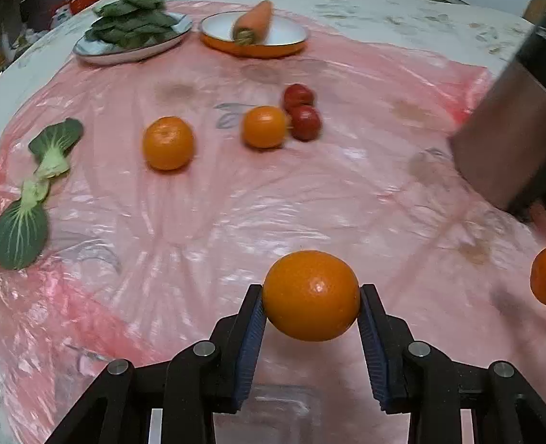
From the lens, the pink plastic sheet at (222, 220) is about 0.209 m away.
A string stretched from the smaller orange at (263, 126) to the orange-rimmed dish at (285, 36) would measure 0.264 m.
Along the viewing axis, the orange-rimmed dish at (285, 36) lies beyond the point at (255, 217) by 0.186 m.
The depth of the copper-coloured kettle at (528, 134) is 0.214 m.
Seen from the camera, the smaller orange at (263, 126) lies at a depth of 0.245 m.
